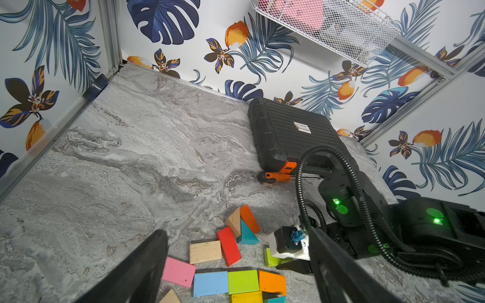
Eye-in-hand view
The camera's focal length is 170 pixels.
The sideways and vertical offset from the gripper's axis to the red block at 231,254 is 1.5 cm to the left and 24.4 cm down.
The sideways correction needed to align the end effector with the orange block at 246,215 is 1.8 cm to the right.
As shown by the wrist cam, the gripper reaches the pink block at 179,272 in aim by moving down.
The distance from the fingertips to the green block at 243,280 is 28.9 cm.
To reach the pink block at 179,272, the hand has to go left.
The forward offset of the orange block at 246,215 from the gripper's fingertips along the approach axis is 21.9 cm.
